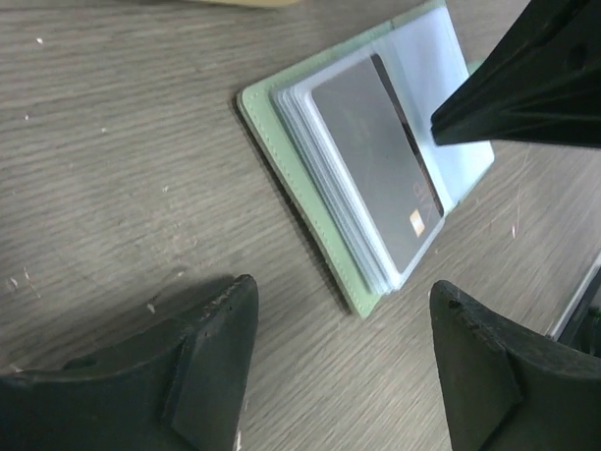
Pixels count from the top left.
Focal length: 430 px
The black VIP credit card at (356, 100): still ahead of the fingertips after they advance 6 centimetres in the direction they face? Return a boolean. True
